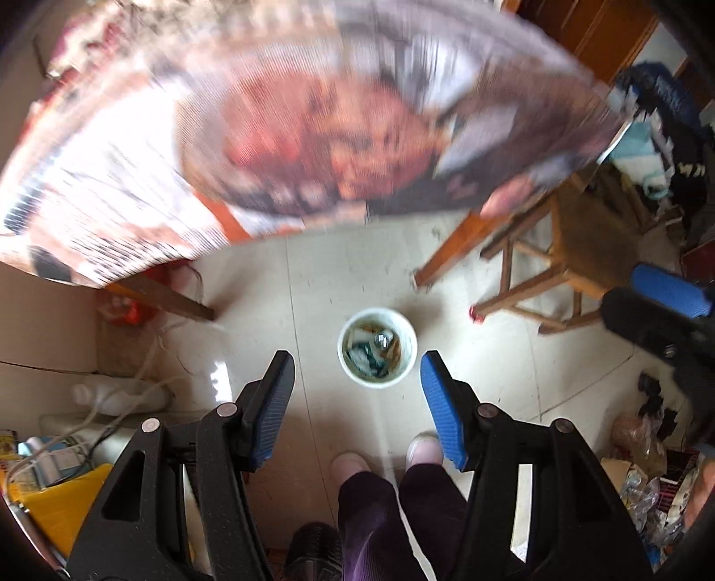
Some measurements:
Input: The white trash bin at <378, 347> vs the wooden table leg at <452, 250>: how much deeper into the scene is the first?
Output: Approx. 11.5 centimeters.
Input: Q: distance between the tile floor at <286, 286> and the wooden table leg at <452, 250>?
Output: Approx. 49.8 centimeters.
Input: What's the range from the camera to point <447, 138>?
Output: Approx. 18.4 centimeters.
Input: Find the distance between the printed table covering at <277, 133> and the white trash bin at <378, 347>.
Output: Approx. 59.8 centimeters.
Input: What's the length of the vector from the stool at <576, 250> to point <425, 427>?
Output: Approx. 63.9 centimeters.
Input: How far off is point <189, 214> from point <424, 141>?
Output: Approx. 21.1 centimeters.
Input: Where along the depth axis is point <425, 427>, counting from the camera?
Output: Approx. 74.0 centimeters.
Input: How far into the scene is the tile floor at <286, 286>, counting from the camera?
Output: Approx. 82.1 centimeters.
